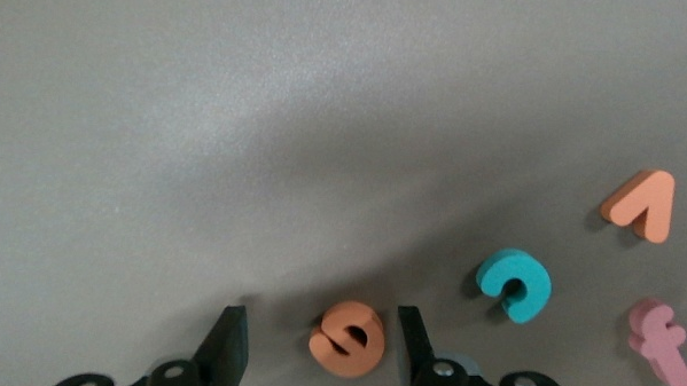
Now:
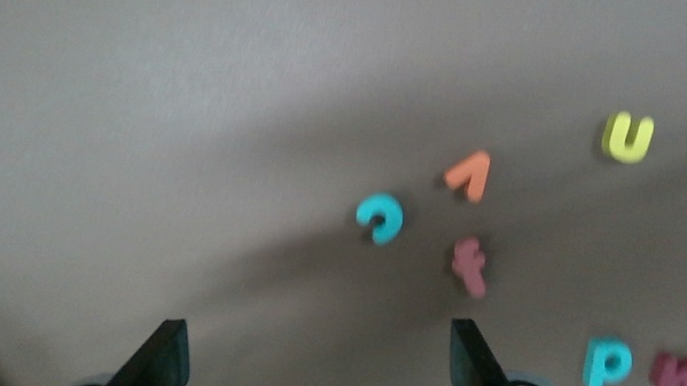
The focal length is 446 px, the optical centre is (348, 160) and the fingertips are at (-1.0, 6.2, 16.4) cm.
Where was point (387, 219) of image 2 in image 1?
[528, 286]
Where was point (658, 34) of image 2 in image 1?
out of view
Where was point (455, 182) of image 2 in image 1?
[624, 220]
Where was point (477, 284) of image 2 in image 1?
[678, 372]
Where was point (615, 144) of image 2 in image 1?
out of view
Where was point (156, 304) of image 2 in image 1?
out of view
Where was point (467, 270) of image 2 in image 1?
[658, 352]
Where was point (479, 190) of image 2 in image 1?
[663, 229]
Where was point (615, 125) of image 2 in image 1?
out of view
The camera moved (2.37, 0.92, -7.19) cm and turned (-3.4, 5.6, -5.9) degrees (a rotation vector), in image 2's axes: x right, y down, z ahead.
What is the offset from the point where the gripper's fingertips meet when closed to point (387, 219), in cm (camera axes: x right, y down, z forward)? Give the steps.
Match in image 1: (528, 286)
Lens distortion: small
Corrected for the turn = (528, 286) rotated by (3.4, -5.6, 5.9) degrees = (465, 269)
Parallax in x = 465 - 387 = 78 px
Pixels from centre = 465 - 348 = 117 px
Depth = (focal length * move right - pixels from centre * move ahead) / parallax = (446 * 2.37 - 117 * (-7.19)) / 78 = (1057.02 - (-841.23)) / 78 = 1898.25 / 78 = 24.3 cm
Right of the camera = (x - centre x) * depth / focal length = (387 - 348) * 24.3 / 446 = 2.1 cm
Down from the camera = (y - centre y) * depth / focal length = (219 - 160) * 24.3 / 446 = 3.2 cm
From the fingertips = (right, down, depth) - fingertips = (2.1, 3.2, 24.3) - (-1.0, 6.2, 16.4) = (3.1, -3.0, 7.9) cm
Is that point where the fingertips would close? no
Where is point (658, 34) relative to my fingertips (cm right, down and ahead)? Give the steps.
Match in image 1: out of view, so can't triangulate
Estimated depth ~ 23.9 cm
Right of the camera ~ 16.8 cm
Down from the camera ~ -6.8 cm
From the fingertips = (right, down, depth) - fingertips = (16.8, -6.8, 23.9) - (-1.0, 6.2, 16.4) = (17.8, -13.0, 7.5) cm
Is that point where the fingertips would close? no
